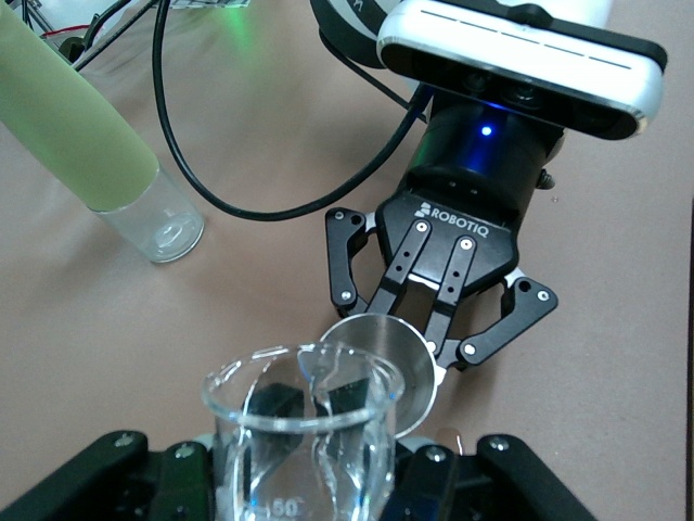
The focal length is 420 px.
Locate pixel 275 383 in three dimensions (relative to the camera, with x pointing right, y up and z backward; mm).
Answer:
(-25, -42, -145)

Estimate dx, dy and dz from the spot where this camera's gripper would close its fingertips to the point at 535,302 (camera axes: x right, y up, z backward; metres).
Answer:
(0.103, 0.040, -0.045)

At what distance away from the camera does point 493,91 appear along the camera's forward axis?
0.597 feet

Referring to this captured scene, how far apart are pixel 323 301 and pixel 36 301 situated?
31.1cm

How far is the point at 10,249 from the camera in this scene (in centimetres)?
48.4

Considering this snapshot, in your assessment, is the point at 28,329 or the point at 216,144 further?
the point at 216,144

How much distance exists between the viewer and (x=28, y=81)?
27.0 cm

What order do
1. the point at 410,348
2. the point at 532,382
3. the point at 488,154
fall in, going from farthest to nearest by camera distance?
the point at 532,382, the point at 488,154, the point at 410,348

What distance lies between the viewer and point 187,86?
59.1 centimetres

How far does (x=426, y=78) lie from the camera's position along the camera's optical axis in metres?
0.193

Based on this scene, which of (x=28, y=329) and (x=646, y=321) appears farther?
(x=28, y=329)

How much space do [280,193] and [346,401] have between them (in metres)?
0.332

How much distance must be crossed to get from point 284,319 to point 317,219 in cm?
10.7

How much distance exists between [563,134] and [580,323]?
147 millimetres

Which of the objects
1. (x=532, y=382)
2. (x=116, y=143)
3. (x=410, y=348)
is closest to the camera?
(x=410, y=348)

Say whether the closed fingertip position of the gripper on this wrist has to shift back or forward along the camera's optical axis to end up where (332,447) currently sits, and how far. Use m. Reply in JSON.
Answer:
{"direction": "back", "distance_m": 0.055}

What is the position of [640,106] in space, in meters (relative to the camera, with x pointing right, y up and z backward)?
(0.111, 0.059, -0.159)

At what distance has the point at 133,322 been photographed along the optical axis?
0.392 metres

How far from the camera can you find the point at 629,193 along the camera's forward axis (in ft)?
1.158

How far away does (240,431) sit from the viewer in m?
0.106

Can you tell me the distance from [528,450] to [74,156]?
1.144 feet

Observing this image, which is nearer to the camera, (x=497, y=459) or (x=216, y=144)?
(x=497, y=459)

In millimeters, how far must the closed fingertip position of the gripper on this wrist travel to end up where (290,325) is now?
197

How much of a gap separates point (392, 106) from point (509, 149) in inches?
11.40

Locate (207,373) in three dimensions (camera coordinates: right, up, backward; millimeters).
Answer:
(-118, -93, -348)

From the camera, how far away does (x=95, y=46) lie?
2.312 feet

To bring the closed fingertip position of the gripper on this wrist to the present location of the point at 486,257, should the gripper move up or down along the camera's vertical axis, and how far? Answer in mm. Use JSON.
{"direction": "up", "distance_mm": 62}
